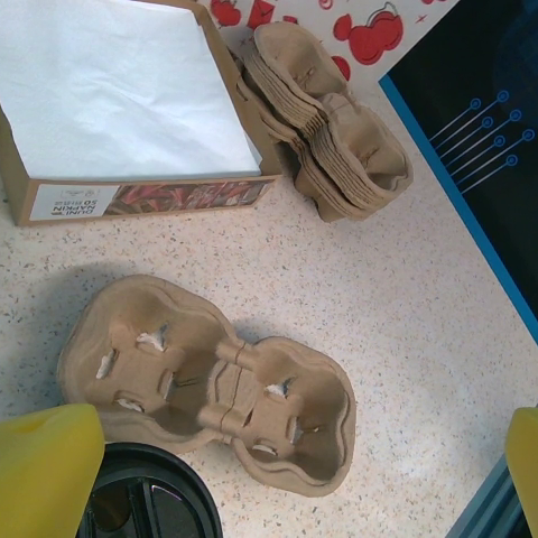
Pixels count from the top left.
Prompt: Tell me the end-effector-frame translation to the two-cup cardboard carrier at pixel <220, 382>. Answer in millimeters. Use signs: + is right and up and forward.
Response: (-55, -127, 156)

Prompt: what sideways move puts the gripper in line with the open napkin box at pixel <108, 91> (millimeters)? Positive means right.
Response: -165

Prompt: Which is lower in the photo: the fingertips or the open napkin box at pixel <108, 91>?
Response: the fingertips

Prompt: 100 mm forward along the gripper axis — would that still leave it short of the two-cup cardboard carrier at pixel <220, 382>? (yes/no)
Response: yes

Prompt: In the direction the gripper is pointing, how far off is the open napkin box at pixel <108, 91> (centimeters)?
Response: 31.9

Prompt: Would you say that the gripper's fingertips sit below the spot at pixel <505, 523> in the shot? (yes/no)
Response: no

